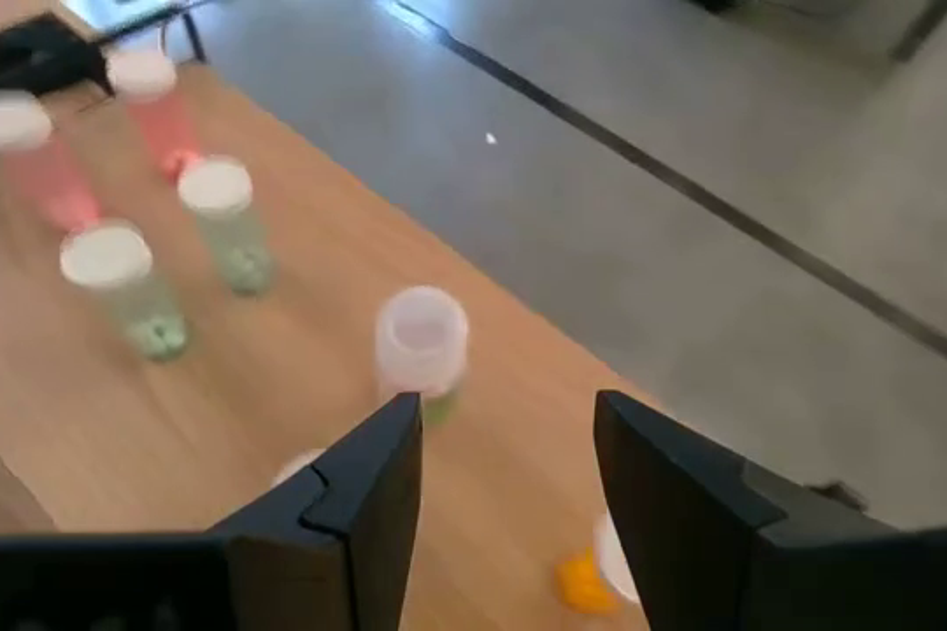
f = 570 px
(1) If the camera turned toward the pink bottle seen at <139, 69> and badly overshot, from which edge of the view would the pink bottle seen at <139, 69> leave, left or right?
Solution: right
(2) For the longest reach from an image edge to the white cap seen at <9, 125>, should the arm enter from the right or left edge?
Solution: right
